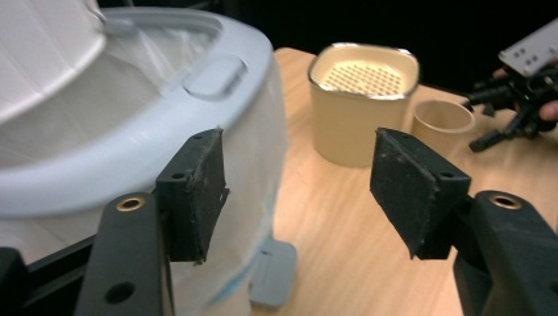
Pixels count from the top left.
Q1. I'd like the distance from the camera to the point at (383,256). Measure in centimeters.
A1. 33.1 cm

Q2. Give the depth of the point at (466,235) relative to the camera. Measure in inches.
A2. 2.8 in

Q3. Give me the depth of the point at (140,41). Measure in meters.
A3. 0.239 m

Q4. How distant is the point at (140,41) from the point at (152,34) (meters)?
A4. 0.013 m

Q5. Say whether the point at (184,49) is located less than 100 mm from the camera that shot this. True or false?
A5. false

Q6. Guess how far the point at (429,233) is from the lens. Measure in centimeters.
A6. 7.8 cm

